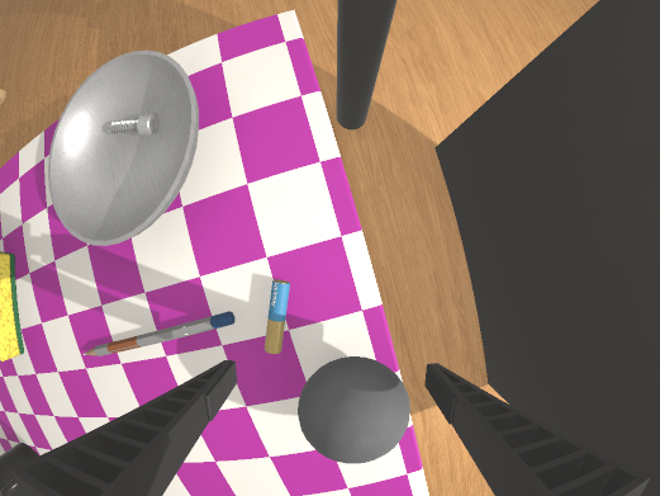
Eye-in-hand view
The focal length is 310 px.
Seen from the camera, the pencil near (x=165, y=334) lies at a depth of 18.1 centimeters.
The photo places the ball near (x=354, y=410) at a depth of 13.0 centimeters.
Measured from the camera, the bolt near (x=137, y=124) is 16.5 centimeters away.
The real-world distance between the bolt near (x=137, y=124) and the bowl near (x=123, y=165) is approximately 3.4 centimeters.
